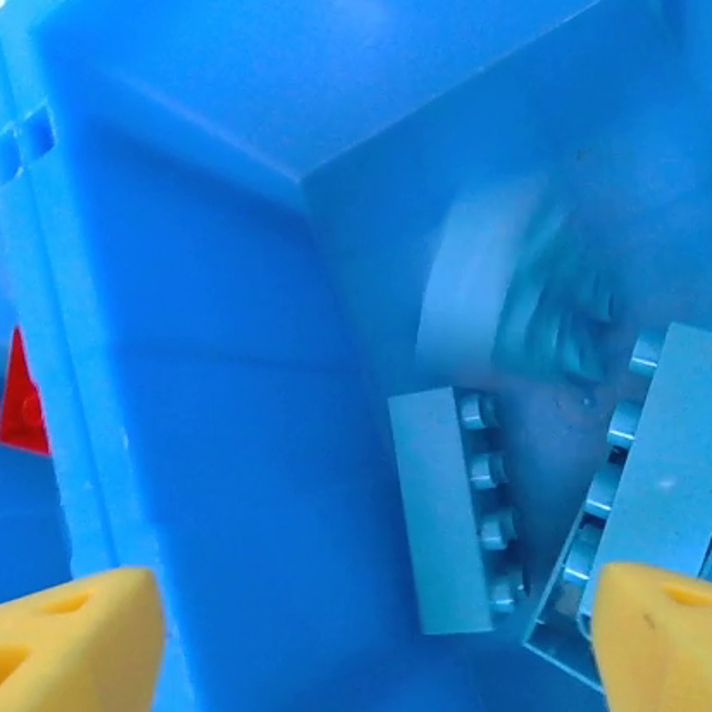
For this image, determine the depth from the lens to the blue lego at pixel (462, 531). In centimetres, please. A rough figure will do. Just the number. 18
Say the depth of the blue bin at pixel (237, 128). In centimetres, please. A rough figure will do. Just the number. 20
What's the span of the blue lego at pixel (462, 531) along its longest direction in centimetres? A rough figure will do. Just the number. 6
